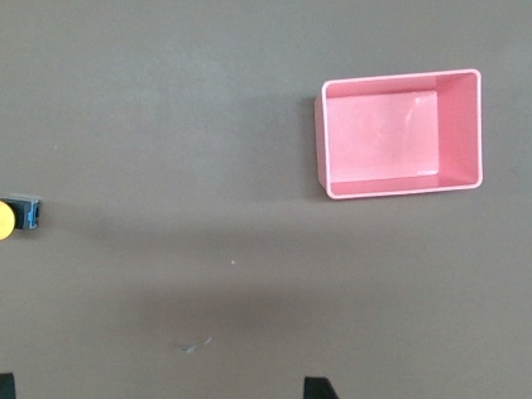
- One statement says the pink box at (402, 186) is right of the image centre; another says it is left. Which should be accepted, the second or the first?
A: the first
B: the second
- A
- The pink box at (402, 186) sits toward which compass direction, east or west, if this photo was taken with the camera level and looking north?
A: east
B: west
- A
